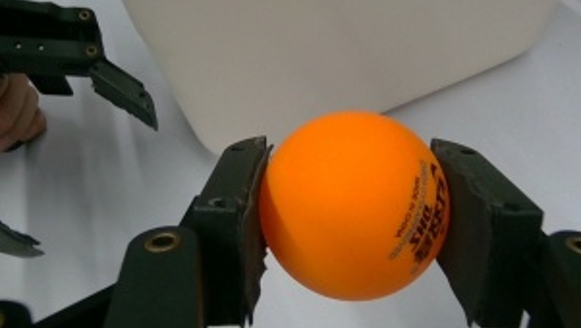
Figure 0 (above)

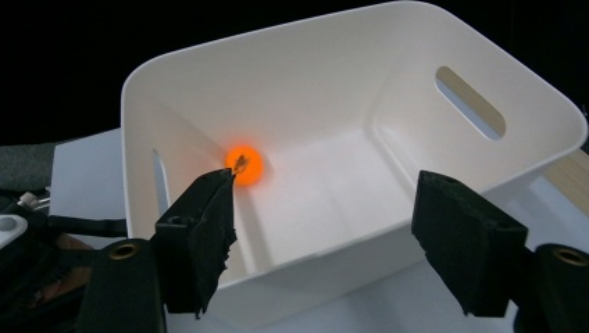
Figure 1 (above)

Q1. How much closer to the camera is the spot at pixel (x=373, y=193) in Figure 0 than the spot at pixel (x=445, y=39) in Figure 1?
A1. 19.0 cm

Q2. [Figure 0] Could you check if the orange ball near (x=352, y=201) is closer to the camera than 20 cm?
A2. Yes

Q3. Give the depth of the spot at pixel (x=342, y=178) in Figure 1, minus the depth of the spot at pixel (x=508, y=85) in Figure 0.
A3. 5.3 cm

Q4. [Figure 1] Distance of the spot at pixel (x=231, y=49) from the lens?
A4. 23.8 cm

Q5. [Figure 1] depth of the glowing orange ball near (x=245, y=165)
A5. 31.6 cm

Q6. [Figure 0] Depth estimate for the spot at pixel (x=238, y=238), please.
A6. 6.2 cm

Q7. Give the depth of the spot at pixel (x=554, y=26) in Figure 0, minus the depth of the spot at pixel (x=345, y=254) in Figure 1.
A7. 15.6 cm

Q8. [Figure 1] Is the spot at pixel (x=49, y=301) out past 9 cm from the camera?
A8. Yes

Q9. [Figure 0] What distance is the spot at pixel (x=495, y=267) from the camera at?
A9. 6.4 cm

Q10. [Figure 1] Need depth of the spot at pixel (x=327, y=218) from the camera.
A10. 30.2 cm

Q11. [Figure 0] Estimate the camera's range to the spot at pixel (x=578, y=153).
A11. 24.2 cm

